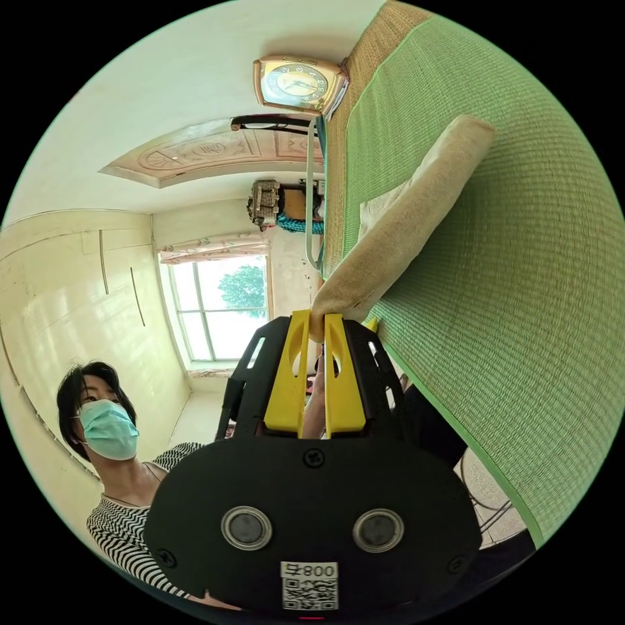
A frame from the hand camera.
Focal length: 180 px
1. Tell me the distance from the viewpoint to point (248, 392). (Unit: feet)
0.2
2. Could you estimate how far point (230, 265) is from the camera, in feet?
8.6
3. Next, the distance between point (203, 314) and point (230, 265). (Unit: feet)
3.5
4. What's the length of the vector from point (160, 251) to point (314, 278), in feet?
8.6
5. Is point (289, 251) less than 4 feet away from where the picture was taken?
No.
